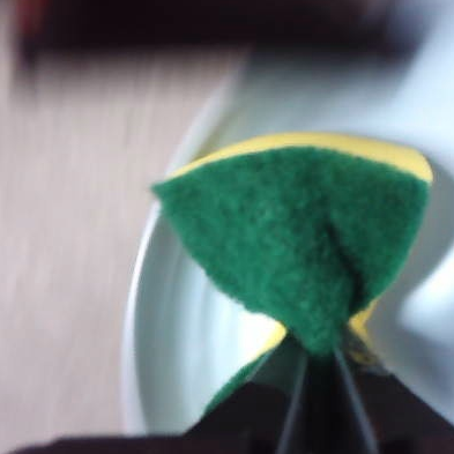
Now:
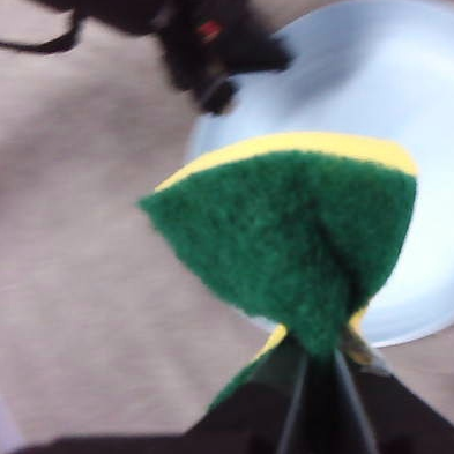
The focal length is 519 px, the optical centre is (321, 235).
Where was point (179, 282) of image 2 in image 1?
[144, 225]
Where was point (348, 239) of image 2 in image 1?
moved
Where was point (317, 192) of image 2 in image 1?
moved
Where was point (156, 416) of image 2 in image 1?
[113, 405]
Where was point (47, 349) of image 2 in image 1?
out of view
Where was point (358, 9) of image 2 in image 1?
out of view
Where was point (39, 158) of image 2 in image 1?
out of view
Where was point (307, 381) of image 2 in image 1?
on the gripper
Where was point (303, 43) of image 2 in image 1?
out of view
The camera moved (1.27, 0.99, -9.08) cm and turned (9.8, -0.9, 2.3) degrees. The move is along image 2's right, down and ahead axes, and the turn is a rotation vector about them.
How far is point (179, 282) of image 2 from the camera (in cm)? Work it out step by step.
In image 1: (144, 225)
Lens distortion: small
With the camera's turn undone = (144, 225) rotated by (-9.8, 0.9, -2.3) degrees = (152, 321)
Shift in y = 321 - 282 = 39 px
Pixels from centre = 321 - 235 = 86 px
Depth = (focal length * move down - pixels from centre * move ahead) / shift = (519 * 0.99 - 86 * (-9.08)) / 39 = (513.81 - (-780.88)) / 39 = 1294.69 / 39 = 33.2 cm
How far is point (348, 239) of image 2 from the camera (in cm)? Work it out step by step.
In image 1: it moved, so can't triangulate
Estimated depth: about 10.9 cm
